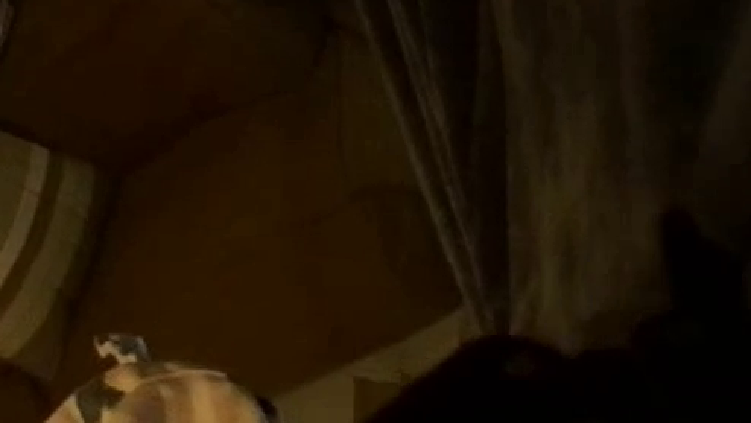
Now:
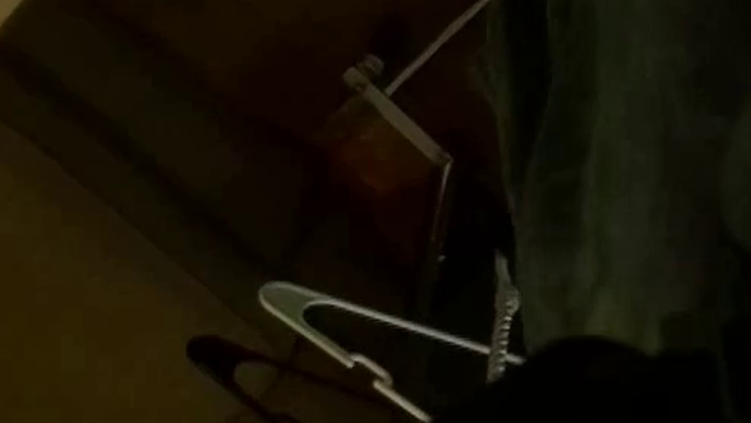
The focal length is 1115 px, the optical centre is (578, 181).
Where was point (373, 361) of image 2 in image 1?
out of view
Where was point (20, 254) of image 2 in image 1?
out of view
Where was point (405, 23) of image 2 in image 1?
out of view
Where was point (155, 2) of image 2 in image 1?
out of view
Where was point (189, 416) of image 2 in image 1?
out of view
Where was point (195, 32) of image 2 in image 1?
out of view
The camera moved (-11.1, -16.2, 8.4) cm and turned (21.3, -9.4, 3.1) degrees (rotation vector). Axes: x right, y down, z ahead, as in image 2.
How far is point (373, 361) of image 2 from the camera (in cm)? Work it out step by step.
Same point in image 1: out of view, so can't triangulate
Estimated depth ≈ 90.0 cm
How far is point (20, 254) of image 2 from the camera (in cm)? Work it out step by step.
Same point in image 1: out of view, so can't triangulate
Estimated depth ≈ 110.0 cm
